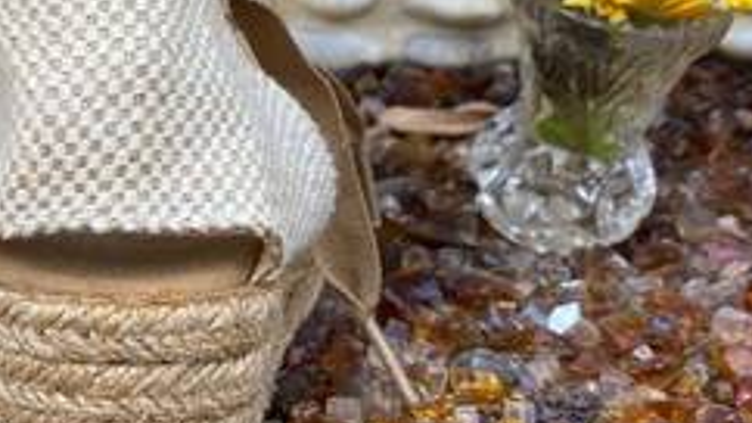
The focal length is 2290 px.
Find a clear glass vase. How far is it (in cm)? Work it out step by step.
Position in the image: (579, 119)
Edge pixels: (532, 247), (613, 26)
Size in pixels = sqrt((613 - 532)^2 + (247 - 26)^2) = 235 px
Physical size: about 6.8 cm
Depth = focal length * physical size / size in pixels = 2290 * 6.8 / 235 = 66.3 cm
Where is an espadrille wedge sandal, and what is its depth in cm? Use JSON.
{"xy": [128, 225], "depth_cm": 47.1}
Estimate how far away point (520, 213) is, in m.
0.67
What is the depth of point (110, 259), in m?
0.48
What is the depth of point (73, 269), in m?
0.48
